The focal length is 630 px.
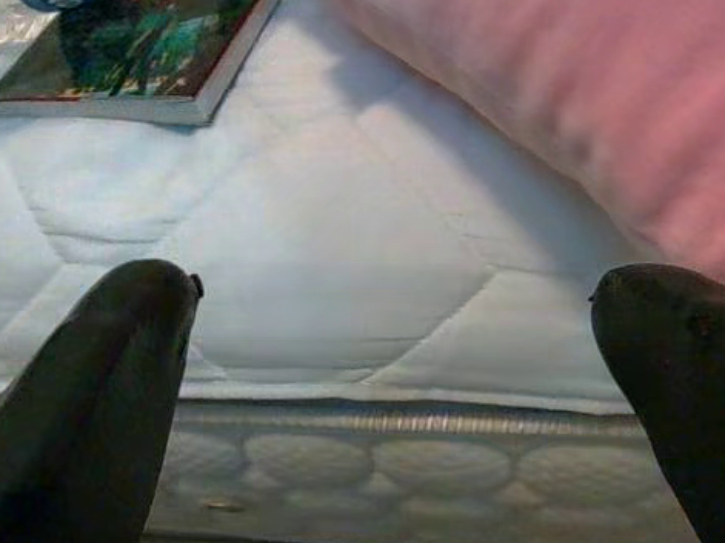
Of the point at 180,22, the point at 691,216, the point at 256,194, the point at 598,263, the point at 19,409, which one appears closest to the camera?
the point at 19,409

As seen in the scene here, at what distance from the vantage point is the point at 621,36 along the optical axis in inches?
5.50

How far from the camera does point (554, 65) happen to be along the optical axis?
0.15m

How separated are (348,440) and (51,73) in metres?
0.24

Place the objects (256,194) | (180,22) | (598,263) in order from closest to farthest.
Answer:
(598,263), (256,194), (180,22)

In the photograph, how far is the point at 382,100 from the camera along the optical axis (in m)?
0.26

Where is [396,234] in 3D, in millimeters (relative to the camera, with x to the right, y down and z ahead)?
(13, -14, 241)

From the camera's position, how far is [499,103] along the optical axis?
185 mm

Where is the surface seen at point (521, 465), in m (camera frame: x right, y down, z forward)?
(0.071, 0.087, 0.289)

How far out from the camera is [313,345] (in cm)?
25.5

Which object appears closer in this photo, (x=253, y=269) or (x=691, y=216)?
(x=691, y=216)

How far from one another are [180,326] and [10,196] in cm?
24.6

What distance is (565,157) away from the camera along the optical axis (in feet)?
0.56

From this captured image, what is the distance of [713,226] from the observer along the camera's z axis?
138 millimetres

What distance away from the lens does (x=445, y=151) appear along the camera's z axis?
0.791ft

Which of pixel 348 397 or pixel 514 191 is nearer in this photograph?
pixel 514 191

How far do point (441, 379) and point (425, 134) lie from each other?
97 mm

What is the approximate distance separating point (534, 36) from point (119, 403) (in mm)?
134

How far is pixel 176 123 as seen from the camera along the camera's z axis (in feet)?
0.91

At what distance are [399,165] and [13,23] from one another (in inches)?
11.12

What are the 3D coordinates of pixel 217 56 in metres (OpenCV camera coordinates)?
(-0.066, -0.098, 0.278)

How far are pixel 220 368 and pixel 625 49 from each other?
0.20 m

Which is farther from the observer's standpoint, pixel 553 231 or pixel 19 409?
pixel 553 231
